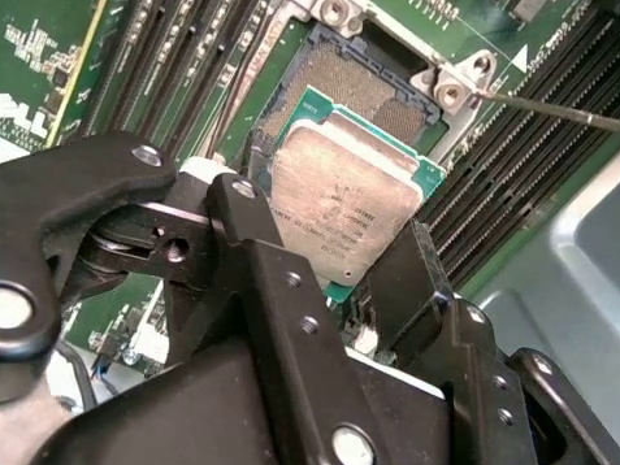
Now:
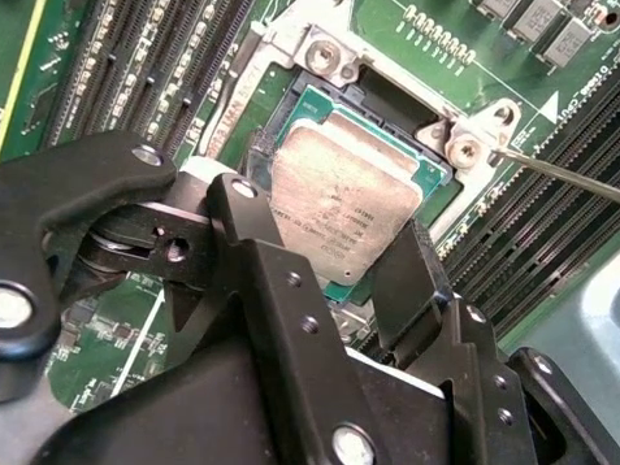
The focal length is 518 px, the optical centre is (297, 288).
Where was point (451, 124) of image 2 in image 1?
[439, 70]
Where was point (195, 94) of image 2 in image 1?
[228, 42]
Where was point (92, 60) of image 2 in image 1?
[144, 13]
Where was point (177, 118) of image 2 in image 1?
[212, 63]
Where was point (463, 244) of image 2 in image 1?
[449, 180]
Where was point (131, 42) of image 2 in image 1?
out of view
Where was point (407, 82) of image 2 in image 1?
[402, 34]
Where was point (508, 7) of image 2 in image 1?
out of view
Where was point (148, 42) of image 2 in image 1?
out of view
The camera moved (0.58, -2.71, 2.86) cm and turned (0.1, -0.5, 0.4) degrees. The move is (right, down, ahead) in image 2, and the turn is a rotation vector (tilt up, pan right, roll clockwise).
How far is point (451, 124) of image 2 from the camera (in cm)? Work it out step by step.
Same point in image 1: (439, 70)
Lens distortion: small
With the camera's turn undone = (439, 70) rotated by (-0.1, 0.5, -0.4) degrees = (442, 70)
Shift in y = 70 - 124 = -54 px
Pixels from centre = 70 - 288 = -218 px
Depth = (focal length * move down - pixels from centre * move ahead) / shift = (518 * (-2.71) - (-218) * 2.86) / (-54) = (-1403.78 - (-623.48)) / (-54) = -780.3 / (-54) = 14.4 cm
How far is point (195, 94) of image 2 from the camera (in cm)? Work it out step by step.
Same point in image 1: (228, 42)
Lens distortion: small
With the camera's turn undone = (228, 42) rotated by (-0.1, 0.5, -0.4) degrees = (231, 44)
Shift in y = 44 - 94 = -50 px
Pixels from centre = 44 - 288 = -244 px
Depth = (focal length * move down - pixels from centre * move ahead) / shift = (518 * (-2.71) - (-244) * 2.86) / (-50) = (-1403.78 - (-697.84)) / (-50) = -705.94 / (-50) = 14.1 cm
